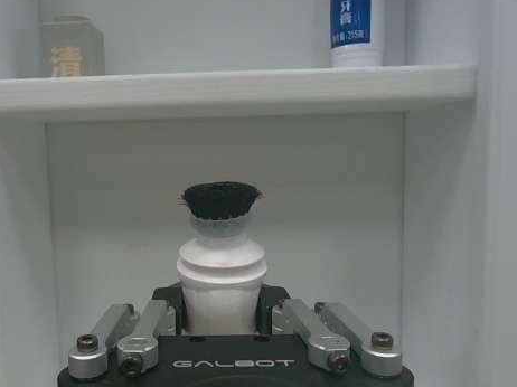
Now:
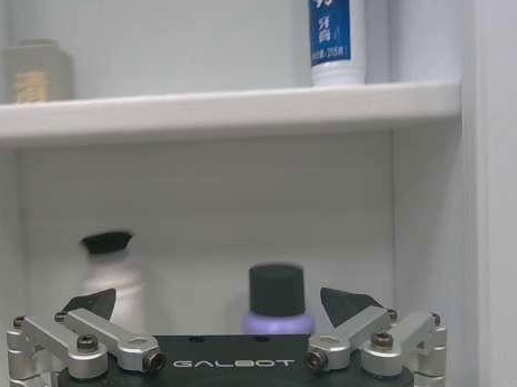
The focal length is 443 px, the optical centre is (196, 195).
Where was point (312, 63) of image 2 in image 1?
[332, 44]
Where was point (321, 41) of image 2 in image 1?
[342, 24]
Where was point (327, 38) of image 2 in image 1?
[348, 21]
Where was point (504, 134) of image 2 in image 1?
[516, 115]
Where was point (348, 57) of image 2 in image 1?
[367, 40]
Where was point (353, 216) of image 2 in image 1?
[365, 193]
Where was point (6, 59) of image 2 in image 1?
[42, 35]
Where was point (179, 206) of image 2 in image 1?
[200, 180]
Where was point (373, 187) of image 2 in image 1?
[385, 166]
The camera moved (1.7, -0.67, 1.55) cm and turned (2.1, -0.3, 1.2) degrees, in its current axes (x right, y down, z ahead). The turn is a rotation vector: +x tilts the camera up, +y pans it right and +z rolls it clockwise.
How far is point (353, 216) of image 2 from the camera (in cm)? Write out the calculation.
Match in image 1: (365, 193)
Lens distortion: small
Without the rotation = (365, 193) rotated by (-2.1, 0.3, -1.2) degrees = (368, 206)
Shift in x = 368 - 353 = 15 px
Pixels from centre = 368 - 196 = 172 px
Depth = (focal length * move right - pixels from centre * move ahead) / shift = (443 * 1.7 - 172 * 1.55) / 15 = (753.1 - 266.6) / 15 = 486.5 / 15 = 32.4 cm
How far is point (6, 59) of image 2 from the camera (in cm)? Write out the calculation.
Match in image 1: (42, 35)
Lens distortion: small
Without the rotation = (42, 35) rotated by (-2.1, 0.3, -1.2) degrees = (43, 57)
Shift in x = 43 - 6 = 37 px
Pixels from centre = 43 - 196 = -153 px
Depth = (focal length * move right - pixels from centre * move ahead) / shift = (443 * 1.7 - (-153) * 1.55) / 37 = (753.1 - (-237.15)) / 37 = 990.25 / 37 = 26.8 cm
